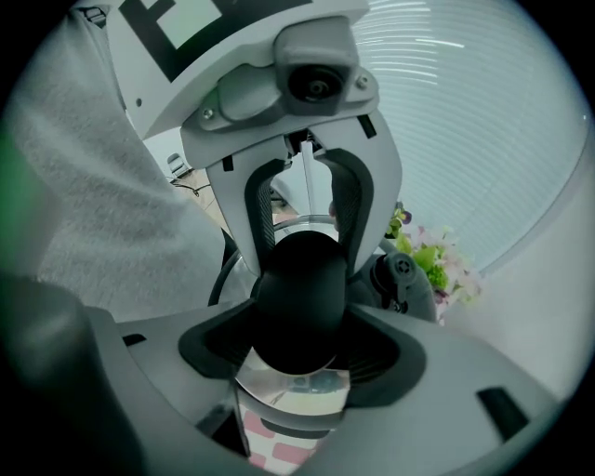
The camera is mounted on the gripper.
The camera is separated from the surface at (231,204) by 0.094 meters.
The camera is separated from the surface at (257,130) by 0.068 meters.
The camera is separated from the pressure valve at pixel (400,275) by 0.085 meters.
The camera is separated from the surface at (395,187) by 0.080 meters.
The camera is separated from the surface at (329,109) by 0.059 meters.
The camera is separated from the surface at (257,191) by 0.097 meters.
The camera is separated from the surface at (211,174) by 0.082 meters.
